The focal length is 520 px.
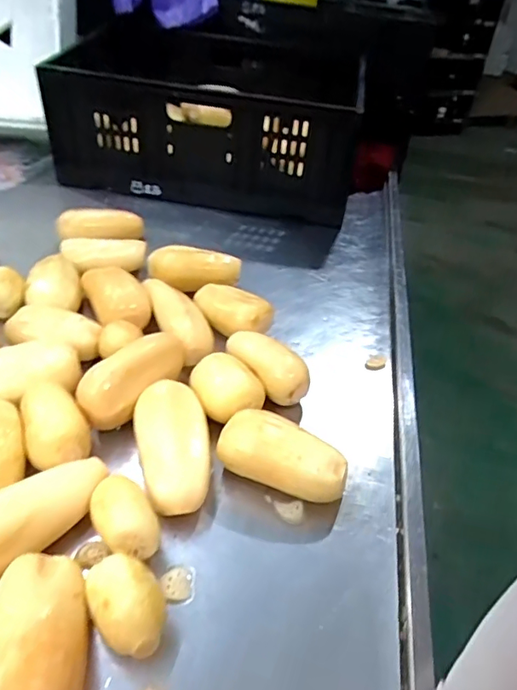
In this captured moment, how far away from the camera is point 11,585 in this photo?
1.465 ft

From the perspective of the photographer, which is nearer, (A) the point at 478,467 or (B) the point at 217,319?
(B) the point at 217,319

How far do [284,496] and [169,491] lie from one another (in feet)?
0.422

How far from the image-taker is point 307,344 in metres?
0.796

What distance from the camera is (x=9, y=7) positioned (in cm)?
121.6

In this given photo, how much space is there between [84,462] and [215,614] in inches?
7.90

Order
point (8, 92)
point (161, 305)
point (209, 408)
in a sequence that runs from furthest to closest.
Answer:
point (8, 92), point (161, 305), point (209, 408)

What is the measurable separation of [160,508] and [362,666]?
245mm

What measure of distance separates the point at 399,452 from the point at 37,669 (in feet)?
1.451

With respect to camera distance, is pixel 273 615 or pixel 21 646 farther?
pixel 273 615

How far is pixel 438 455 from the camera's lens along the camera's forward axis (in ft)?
5.615

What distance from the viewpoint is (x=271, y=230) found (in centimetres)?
105.0

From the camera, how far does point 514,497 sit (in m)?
1.596

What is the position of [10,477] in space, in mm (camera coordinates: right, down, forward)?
(-256, 137, 543)

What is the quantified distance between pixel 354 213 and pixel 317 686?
0.921 meters

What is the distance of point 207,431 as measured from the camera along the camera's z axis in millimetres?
622

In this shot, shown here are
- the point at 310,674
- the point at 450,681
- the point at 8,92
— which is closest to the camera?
the point at 450,681

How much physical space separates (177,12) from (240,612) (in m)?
1.317

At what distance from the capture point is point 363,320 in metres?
0.846

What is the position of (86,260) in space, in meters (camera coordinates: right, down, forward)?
(-0.277, -0.136, 0.857)

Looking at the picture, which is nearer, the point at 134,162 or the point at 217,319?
the point at 217,319

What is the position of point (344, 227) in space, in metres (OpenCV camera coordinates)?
(0.180, -0.245, 1.098)

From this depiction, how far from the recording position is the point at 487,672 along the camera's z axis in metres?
0.352
